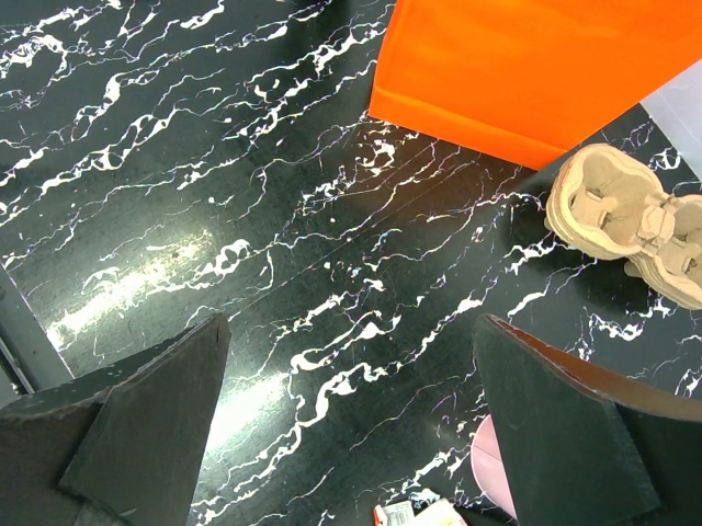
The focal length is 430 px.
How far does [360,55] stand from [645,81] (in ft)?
0.96

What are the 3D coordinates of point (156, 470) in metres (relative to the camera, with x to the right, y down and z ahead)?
(-0.045, 0.046, 0.096)

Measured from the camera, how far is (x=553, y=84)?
352 mm

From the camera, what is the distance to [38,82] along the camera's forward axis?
43.8 cm

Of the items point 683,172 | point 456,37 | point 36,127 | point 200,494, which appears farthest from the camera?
point 683,172

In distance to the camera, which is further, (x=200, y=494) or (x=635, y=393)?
(x=200, y=494)

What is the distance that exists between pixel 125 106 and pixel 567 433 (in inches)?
19.74

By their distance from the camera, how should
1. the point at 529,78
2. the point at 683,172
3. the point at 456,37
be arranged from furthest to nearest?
1. the point at 683,172
2. the point at 529,78
3. the point at 456,37

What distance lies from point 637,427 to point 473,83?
0.37 meters

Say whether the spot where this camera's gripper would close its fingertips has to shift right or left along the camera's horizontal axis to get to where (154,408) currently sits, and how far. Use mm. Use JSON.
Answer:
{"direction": "left", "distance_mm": 43}

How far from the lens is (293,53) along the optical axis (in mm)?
482

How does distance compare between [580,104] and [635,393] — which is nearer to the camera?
[635,393]

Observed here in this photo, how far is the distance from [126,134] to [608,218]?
523 millimetres

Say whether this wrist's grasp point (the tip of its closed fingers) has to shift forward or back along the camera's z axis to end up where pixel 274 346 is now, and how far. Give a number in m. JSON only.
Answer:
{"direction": "forward", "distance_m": 0.276}

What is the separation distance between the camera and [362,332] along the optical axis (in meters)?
0.44

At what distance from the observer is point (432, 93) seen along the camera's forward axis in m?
0.41

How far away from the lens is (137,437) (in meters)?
0.09

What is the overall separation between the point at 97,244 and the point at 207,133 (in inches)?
6.25

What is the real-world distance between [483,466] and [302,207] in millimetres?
316

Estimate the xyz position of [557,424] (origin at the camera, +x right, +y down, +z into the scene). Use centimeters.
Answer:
(4.2, 3.3, 8.9)

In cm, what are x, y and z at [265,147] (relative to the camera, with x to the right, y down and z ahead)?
(-9.6, -12.9, 45.9)

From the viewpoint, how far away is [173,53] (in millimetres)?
463

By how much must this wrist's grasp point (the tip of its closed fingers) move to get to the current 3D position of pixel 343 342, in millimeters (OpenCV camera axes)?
(-10, 56, 286)

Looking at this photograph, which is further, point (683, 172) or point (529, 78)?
point (683, 172)

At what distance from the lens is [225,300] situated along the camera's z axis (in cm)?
42.7

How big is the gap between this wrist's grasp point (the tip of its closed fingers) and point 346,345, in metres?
0.29

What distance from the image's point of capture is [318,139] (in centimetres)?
46.9
